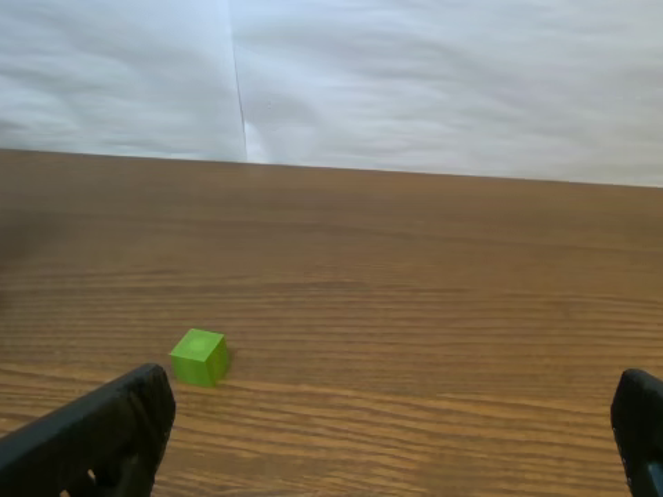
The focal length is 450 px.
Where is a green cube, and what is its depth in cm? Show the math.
Location: (200, 359)
Opposite edges: (172, 351), (229, 363)
Apparent span = √((229 - 172)² + (363 - 351)²) = 58 px
Actual span ≈ 3.9 cm
Distance = focal length · actual span / apparent span = 450 · 3.9 / 58 = 30.3 cm
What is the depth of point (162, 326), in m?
0.356
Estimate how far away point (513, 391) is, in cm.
31.7
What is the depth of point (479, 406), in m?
0.305
